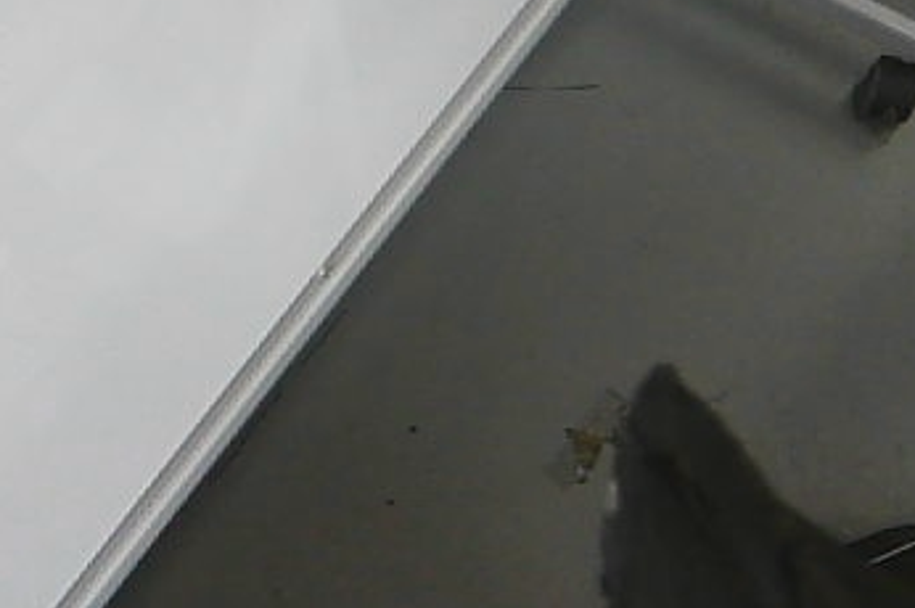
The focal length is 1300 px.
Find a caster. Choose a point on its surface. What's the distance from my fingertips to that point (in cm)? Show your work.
Where the fingertips would meet: at (264, 591), depth ≈ 11.6 cm
Caster: at (881, 91), depth ≈ 112.7 cm
Ahead = object depth − fingertip depth = 112.7 − 11.6 = 101.1 cm
Right of the fingertips ≈ 52.7 cm
Down from the fingertips ≈ -14.5 cm
Total distance = √(ahead² + right² + down²) = √(101.1² + 52.7² + (-14.5)²) = 114.9 cm
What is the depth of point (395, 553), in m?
1.037
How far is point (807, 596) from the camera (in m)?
0.083
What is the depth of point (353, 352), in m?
1.109
